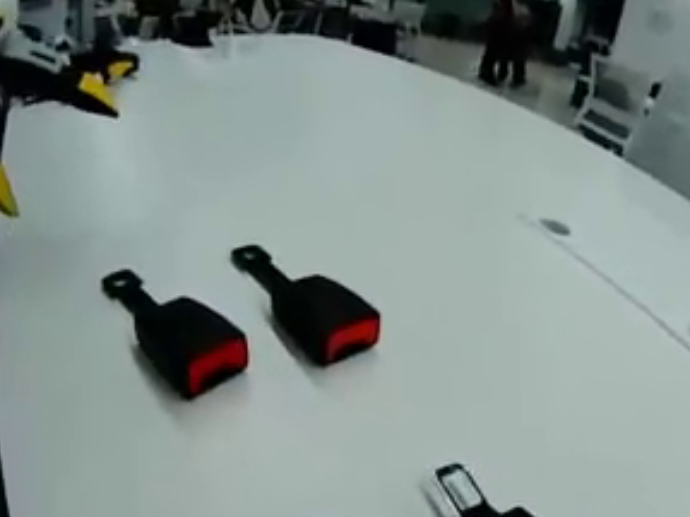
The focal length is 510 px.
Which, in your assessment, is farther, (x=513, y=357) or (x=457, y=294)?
(x=457, y=294)

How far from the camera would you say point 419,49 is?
5.592 m

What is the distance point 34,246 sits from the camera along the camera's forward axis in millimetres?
415

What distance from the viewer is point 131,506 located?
22.0cm

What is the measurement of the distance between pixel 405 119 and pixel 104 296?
0.691 metres

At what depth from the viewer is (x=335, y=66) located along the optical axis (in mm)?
1330

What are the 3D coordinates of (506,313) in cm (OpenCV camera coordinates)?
(13.8, 4.3, 41.9)

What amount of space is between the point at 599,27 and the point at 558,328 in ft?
20.140

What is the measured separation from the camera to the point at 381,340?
362 millimetres

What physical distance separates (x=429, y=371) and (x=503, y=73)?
5.719 metres

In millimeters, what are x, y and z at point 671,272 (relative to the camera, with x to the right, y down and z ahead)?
(432, -5, 579)

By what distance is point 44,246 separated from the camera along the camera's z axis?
41.5 cm

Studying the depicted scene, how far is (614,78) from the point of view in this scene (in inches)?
102.99

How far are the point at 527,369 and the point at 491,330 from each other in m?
0.047

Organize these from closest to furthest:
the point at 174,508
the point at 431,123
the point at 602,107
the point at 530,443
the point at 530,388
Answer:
the point at 174,508 → the point at 530,443 → the point at 530,388 → the point at 431,123 → the point at 602,107

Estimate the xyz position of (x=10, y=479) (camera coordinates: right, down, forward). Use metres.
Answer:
(-0.185, 0.112, 0.216)

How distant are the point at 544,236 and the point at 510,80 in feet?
17.618

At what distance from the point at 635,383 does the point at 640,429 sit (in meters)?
0.056

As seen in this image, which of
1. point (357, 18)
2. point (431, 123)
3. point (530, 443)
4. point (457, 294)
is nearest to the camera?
point (530, 443)

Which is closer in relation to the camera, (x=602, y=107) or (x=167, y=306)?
(x=167, y=306)

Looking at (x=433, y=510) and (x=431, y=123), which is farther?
(x=431, y=123)

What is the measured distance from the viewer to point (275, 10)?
4825mm

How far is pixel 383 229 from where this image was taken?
51.4cm
